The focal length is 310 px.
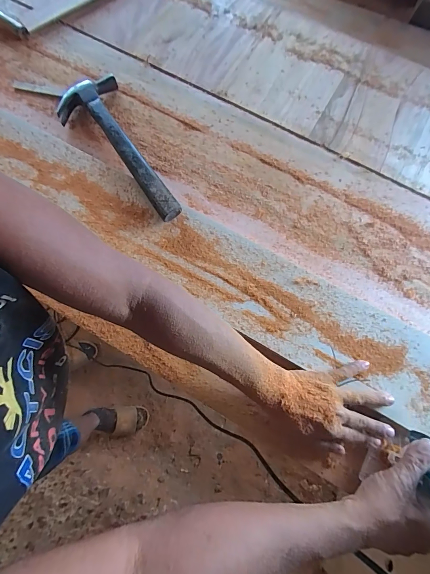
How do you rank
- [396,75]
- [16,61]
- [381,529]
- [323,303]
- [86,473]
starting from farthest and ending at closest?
[86,473]
[396,75]
[16,61]
[323,303]
[381,529]

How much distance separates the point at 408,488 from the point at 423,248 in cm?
37.6

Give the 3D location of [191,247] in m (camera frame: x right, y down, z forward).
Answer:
(-0.040, -0.064, 0.492)

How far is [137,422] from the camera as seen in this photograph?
1.200 m

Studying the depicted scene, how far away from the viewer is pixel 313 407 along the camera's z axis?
1.361ft

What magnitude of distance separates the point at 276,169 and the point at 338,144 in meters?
0.133

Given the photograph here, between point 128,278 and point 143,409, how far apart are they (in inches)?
41.61

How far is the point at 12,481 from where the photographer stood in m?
0.278

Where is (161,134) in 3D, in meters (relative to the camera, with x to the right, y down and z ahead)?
(-0.102, -0.284, 0.562)

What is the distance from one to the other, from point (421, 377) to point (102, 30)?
85.9cm

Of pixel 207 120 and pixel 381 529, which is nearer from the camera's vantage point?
pixel 381 529

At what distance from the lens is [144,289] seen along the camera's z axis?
33.0cm

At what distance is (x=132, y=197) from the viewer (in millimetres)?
505

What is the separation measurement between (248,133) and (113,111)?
25.9cm

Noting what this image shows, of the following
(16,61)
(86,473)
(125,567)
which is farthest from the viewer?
(86,473)

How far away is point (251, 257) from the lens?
495mm

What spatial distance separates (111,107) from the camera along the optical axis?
56.6cm

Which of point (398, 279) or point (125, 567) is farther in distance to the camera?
point (398, 279)

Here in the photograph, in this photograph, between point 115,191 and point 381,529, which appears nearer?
point 381,529

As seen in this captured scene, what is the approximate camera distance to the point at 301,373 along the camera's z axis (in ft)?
1.457

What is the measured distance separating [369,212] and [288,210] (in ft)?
0.471

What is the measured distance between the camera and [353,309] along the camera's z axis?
48.7cm

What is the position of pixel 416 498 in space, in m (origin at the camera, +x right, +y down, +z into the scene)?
(0.215, 0.226, 0.355)
